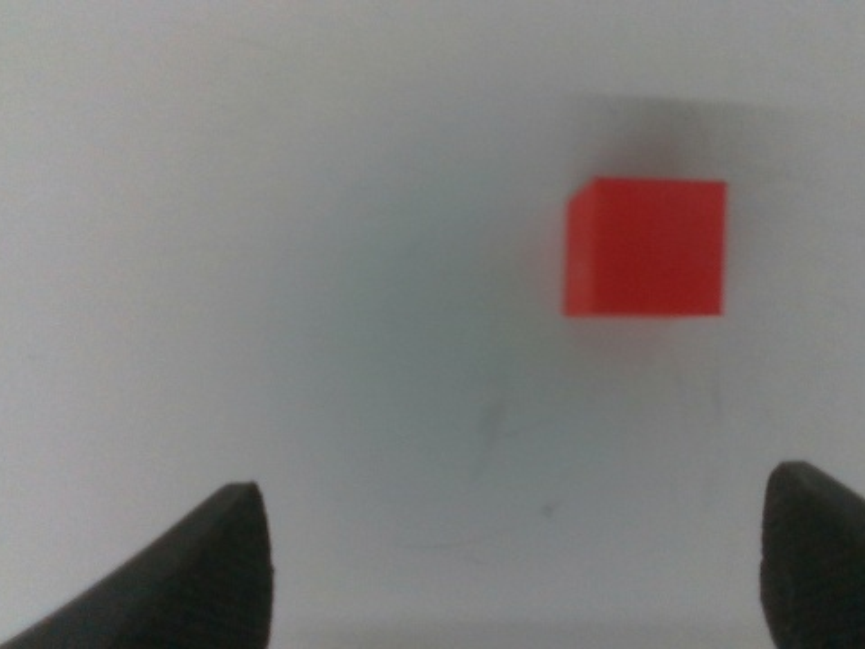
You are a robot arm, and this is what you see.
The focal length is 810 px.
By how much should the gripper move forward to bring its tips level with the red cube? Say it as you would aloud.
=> seventeen centimetres
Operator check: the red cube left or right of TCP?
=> right
